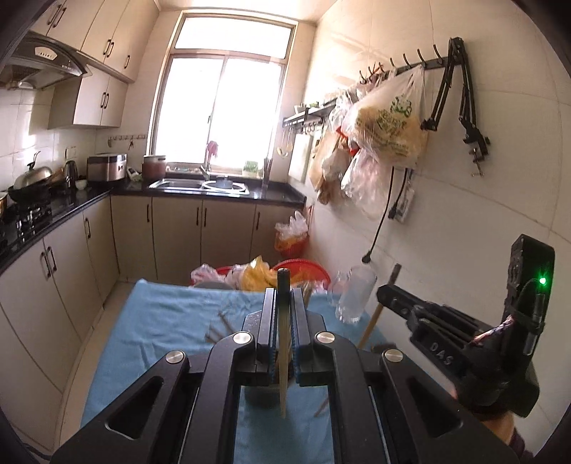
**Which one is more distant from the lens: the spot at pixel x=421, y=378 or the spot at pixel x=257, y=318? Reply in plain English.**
Of the spot at pixel x=421, y=378 and the spot at pixel x=257, y=318, the more remote from the camera is the spot at pixel x=257, y=318.

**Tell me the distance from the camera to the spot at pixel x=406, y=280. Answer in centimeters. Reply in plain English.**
The distance from the camera to the spot at pixel x=406, y=280 is 62.2 cm.

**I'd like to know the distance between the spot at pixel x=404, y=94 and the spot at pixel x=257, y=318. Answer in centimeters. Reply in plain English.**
The vector from the spot at pixel x=404, y=94 to the spot at pixel x=257, y=318 has a length of 70.1 cm.

